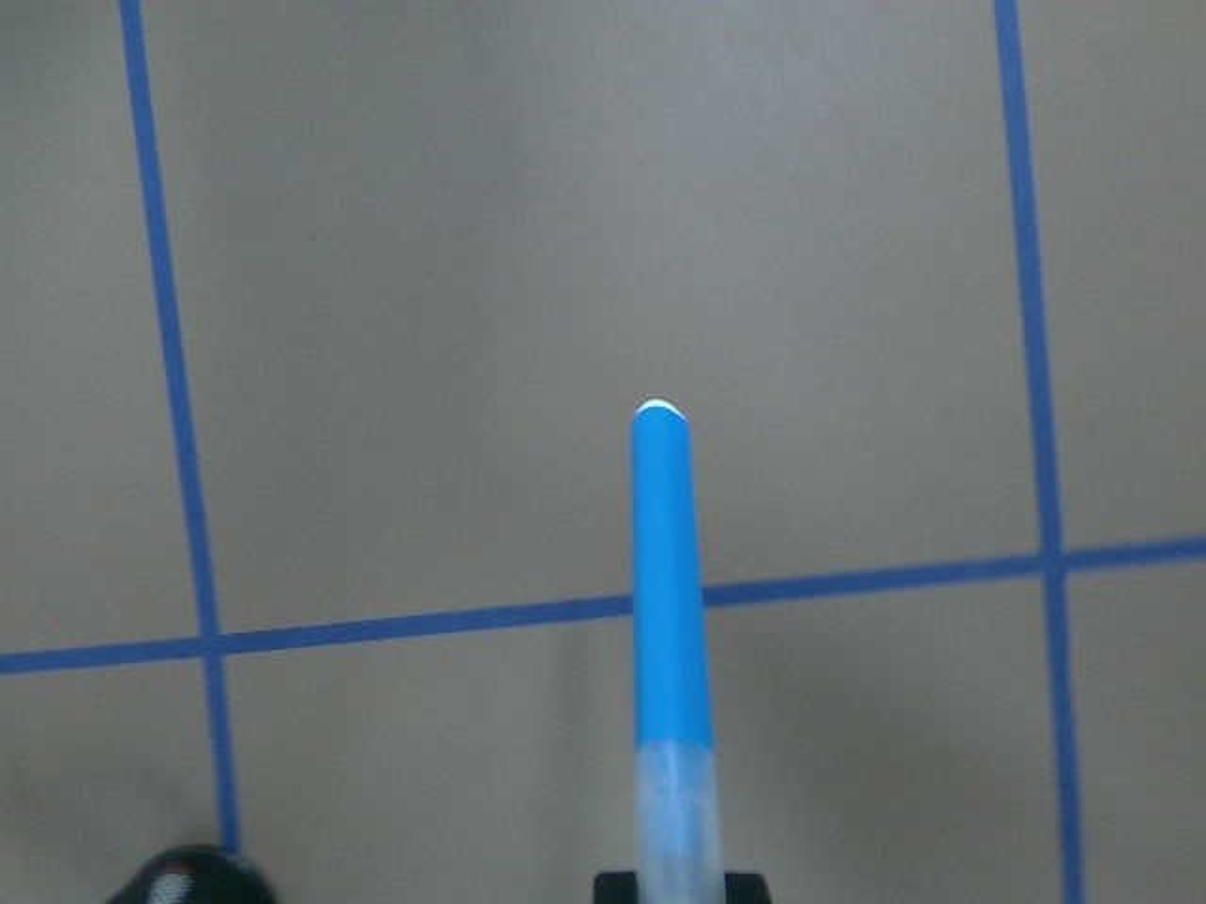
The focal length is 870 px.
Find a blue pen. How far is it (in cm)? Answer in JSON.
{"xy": [681, 865], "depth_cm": 14.4}
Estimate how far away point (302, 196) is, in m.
0.381
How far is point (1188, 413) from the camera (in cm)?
37.1
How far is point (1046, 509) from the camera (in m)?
0.369
